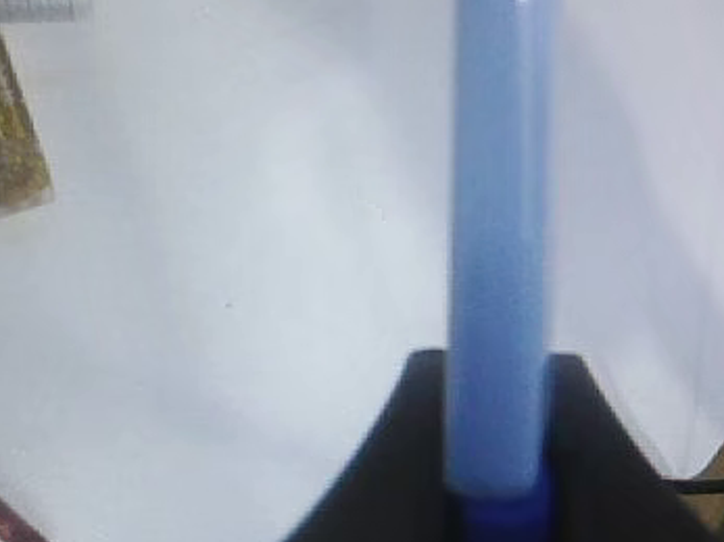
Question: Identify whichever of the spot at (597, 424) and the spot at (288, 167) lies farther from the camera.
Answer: the spot at (288, 167)

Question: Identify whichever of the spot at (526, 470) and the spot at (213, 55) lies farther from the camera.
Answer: the spot at (213, 55)

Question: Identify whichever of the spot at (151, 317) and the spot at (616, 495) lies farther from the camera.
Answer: the spot at (151, 317)

